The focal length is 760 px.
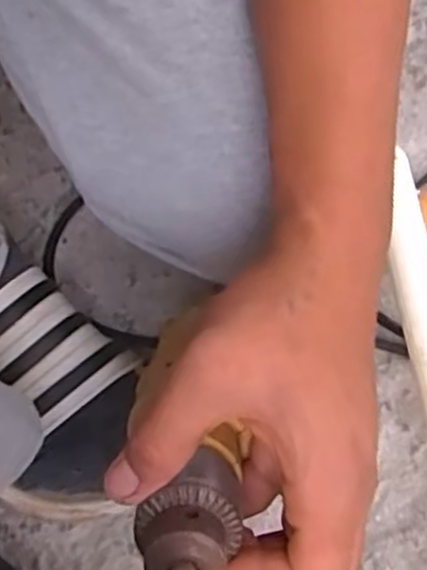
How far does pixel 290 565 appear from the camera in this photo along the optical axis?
27.2cm

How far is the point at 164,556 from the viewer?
264 millimetres

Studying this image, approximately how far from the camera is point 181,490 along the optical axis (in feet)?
0.913

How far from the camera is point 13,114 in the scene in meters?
0.619

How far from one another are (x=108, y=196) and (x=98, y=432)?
0.134m

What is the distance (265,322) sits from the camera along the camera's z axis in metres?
0.266

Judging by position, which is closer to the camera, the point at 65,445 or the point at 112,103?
the point at 112,103

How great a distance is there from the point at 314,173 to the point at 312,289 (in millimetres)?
44

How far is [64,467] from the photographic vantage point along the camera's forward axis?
0.417 metres

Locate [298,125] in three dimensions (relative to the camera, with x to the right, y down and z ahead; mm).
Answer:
(32, -59, 292)

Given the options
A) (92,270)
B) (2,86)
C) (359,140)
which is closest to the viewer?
(359,140)

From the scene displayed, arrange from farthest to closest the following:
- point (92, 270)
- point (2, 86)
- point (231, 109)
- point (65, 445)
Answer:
point (2, 86) > point (92, 270) > point (65, 445) > point (231, 109)

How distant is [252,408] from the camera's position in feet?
0.867

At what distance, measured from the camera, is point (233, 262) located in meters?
0.381

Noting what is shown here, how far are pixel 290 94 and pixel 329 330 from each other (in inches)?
3.63

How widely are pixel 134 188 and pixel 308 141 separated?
0.368 ft

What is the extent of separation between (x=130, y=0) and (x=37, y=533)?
29.4 cm

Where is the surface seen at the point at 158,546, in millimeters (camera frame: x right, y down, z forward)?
(-20, 94, 266)

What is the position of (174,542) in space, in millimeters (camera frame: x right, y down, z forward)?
(-14, 91, 261)

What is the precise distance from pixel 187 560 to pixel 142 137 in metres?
0.193

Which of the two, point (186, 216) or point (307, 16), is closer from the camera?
point (307, 16)

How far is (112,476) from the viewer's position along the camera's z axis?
283 millimetres

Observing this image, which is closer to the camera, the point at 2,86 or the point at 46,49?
the point at 46,49
